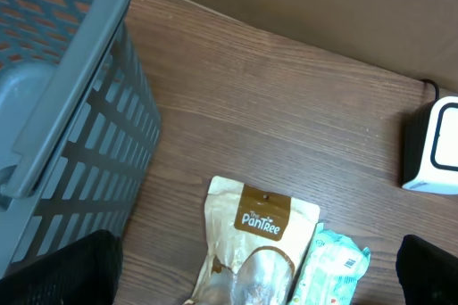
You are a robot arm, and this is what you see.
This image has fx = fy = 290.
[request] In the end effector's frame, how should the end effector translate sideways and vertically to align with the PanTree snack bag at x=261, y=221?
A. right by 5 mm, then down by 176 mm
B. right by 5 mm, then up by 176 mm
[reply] A
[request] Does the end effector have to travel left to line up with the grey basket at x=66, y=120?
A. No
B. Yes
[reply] B
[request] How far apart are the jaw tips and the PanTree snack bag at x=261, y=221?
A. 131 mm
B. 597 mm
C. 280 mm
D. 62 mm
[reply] C
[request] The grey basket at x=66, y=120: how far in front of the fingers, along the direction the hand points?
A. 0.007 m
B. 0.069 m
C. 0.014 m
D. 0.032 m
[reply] B
